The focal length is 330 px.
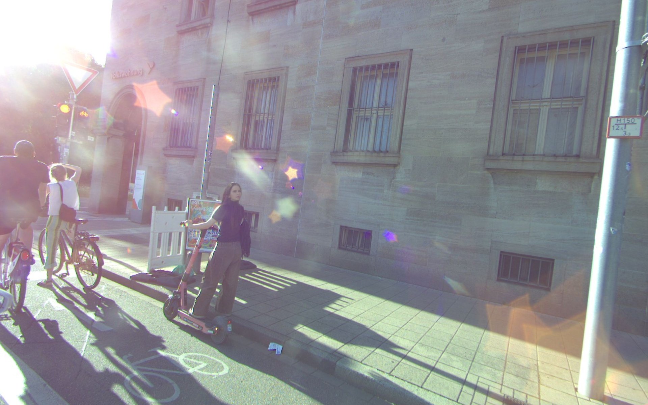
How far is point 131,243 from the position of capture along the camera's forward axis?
27.1 feet

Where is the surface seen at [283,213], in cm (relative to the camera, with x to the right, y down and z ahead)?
(-110, 5, 867)

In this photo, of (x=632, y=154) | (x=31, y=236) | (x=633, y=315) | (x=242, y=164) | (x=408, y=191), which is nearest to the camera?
(x=632, y=154)

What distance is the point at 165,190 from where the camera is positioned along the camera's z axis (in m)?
11.4

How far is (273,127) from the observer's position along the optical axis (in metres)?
9.05

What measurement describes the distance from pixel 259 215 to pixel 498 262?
19.6 ft

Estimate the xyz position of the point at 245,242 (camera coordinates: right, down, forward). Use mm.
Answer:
(-971, 363, 4050)

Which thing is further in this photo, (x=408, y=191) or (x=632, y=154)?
(x=408, y=191)

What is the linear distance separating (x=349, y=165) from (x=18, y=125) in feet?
132

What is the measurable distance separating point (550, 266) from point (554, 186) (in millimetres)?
1333

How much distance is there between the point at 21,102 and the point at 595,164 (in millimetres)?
44993

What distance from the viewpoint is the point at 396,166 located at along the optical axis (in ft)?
23.3

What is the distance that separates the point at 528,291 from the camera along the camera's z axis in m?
5.78

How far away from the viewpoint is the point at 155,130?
11859 millimetres

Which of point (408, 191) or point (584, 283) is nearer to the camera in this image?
point (584, 283)

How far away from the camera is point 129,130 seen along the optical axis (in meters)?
14.4

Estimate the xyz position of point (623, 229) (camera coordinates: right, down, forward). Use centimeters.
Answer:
(273, 16, 304)

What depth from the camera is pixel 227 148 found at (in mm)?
9861

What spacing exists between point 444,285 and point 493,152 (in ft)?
8.46

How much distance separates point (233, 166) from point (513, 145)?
23.3 feet

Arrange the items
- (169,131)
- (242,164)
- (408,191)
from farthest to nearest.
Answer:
(169,131), (242,164), (408,191)

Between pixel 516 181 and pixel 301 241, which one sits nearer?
pixel 516 181

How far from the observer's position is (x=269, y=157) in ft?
29.1
